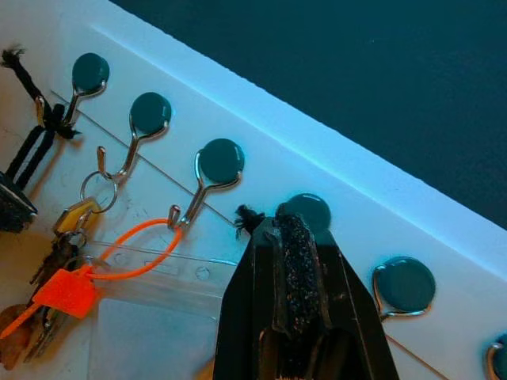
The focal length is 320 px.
1. How wide does the red tag measure in cm? Answer in a sentence.
I'd estimate 2.2 centimeters.
2. Give the depth of the red tag relative to the camera. Answer in cm. Tell me briefly.
Roughly 13.2 centimeters from the viewpoint.
